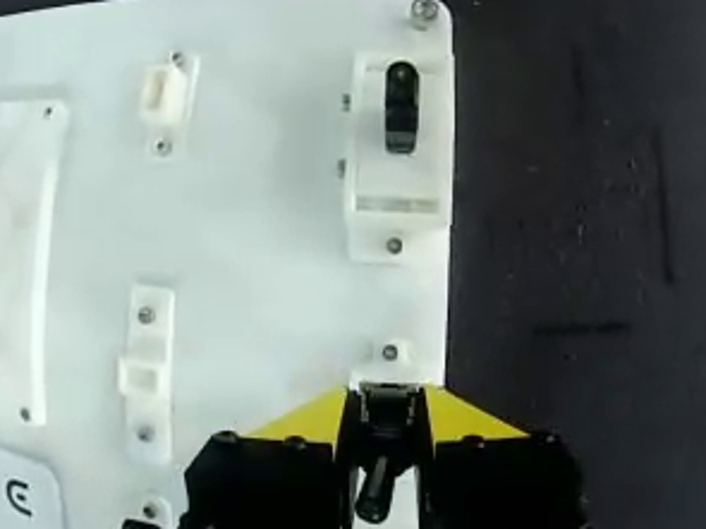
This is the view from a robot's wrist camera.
What depth does the camera see the surface at (625,161) at?
[1] 9.5 cm
[2] 5.6 cm
[3] 16.1 cm
3

How far from the camera would you say the surface at (75,228) is?
[1] 15.9 cm
[2] 29.3 cm
1

Give the depth of the surface at (29,22) relative to the camera.
[1] 67.9 cm
[2] 16.6 cm
[3] 33.5 cm
[4] 8.2 cm
2

Using depth, how far is the surface at (601,163) from the surface at (29,22)?
[1] 23.8 cm
[2] 46.1 cm
1

If I'm looking through this camera, how far away is the surface at (544,278)?
[1] 25.0 cm
[2] 16.0 cm
[3] 10.3 cm
2

